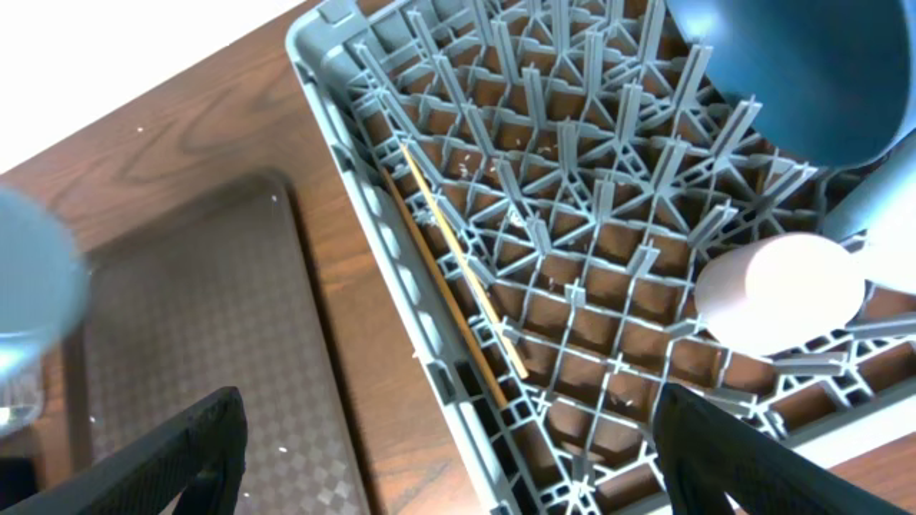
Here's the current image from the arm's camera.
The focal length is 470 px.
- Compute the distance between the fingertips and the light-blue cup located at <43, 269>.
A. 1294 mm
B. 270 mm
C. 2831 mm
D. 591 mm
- B.
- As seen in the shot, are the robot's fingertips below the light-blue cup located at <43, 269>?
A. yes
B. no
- A.
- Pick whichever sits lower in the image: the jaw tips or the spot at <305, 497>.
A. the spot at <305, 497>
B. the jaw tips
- A.
